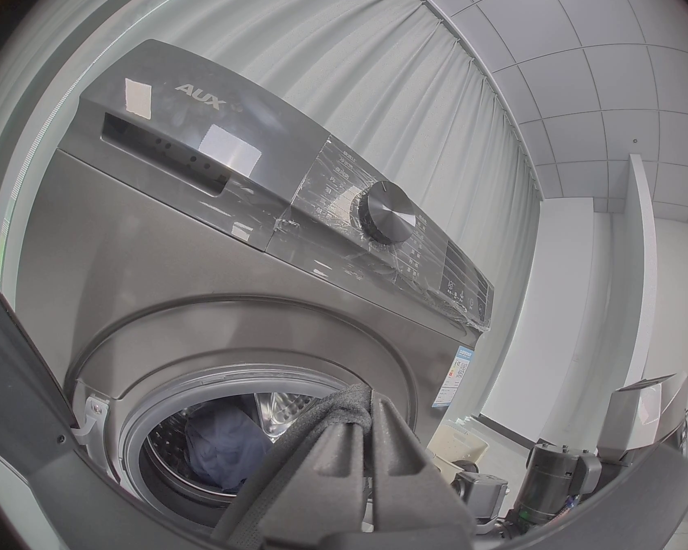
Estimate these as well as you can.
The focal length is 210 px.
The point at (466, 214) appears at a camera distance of 1.18 metres.
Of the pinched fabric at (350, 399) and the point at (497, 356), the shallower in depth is the pinched fabric at (350, 399).
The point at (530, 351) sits 1.64 metres from the camera.
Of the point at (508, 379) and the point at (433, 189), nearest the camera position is the point at (433, 189).
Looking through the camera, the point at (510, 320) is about 1.81 metres away.
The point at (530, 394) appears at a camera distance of 1.44 metres.
